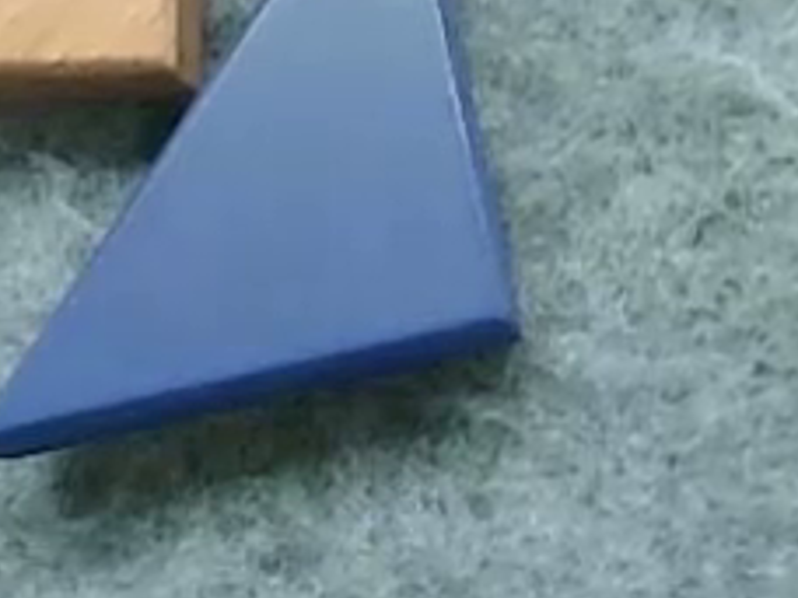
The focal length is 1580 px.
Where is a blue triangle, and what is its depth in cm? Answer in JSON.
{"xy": [309, 236], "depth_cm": 13.3}
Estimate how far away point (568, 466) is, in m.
0.139
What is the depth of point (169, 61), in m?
0.136
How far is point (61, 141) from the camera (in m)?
0.146
